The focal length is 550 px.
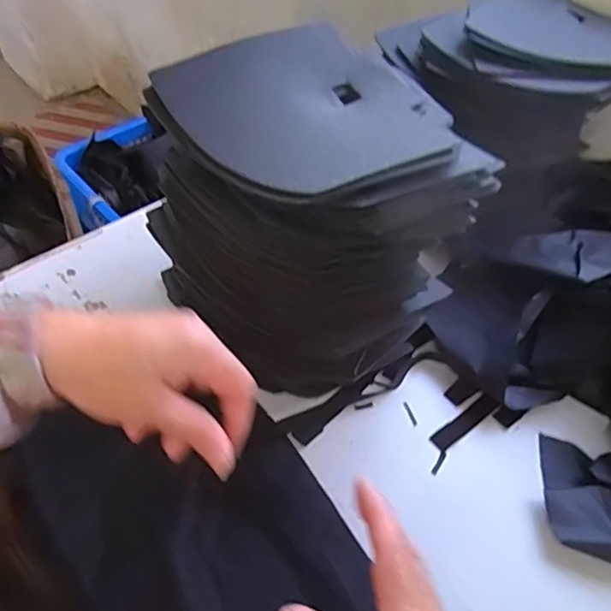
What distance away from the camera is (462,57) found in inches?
25.85

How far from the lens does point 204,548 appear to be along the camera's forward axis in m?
0.463

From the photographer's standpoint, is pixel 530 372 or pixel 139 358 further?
pixel 530 372

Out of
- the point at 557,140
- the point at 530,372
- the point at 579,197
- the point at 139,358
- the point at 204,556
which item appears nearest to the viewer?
the point at 139,358

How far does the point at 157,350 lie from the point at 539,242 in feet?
1.638

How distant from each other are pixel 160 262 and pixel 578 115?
0.545 meters

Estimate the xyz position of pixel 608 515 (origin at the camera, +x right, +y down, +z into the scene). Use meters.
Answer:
(0.277, 0.192, 0.505)

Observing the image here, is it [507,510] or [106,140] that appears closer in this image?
[507,510]

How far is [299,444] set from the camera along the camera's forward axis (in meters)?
0.547

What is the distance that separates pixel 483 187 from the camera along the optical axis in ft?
1.422

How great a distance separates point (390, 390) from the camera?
59.5 centimetres

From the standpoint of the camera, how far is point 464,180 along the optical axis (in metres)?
0.419

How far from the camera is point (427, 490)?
0.532 metres

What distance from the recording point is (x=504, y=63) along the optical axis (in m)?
0.647

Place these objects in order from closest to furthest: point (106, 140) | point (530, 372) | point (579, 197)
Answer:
point (530, 372) → point (579, 197) → point (106, 140)

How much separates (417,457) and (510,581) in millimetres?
132

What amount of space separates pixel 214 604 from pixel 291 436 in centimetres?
16.8

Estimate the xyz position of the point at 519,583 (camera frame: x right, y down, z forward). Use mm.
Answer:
(187, 243, 483)

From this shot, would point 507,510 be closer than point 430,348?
Yes

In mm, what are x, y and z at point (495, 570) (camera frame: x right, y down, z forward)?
(168, 234, 487)

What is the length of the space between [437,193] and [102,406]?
27.7 centimetres

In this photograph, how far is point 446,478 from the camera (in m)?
0.541

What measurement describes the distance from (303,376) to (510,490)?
0.229 metres
